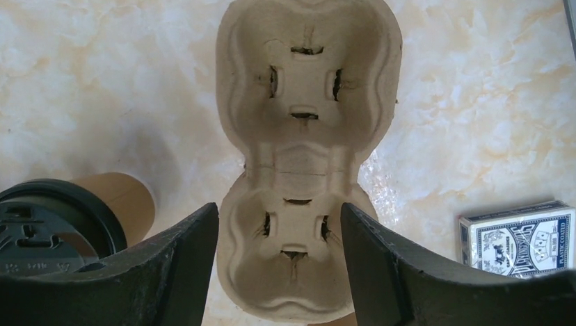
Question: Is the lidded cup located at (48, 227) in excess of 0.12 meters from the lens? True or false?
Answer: True.

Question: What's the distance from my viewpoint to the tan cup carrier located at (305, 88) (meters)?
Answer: 0.216 meters.

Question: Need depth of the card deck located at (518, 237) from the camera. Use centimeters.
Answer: 26.3 centimeters.

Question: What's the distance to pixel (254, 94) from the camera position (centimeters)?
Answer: 19.6 centimeters.

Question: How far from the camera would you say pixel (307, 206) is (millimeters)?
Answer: 233 millimeters.

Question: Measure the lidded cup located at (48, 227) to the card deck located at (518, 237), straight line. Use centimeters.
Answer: 35.5 centimeters.

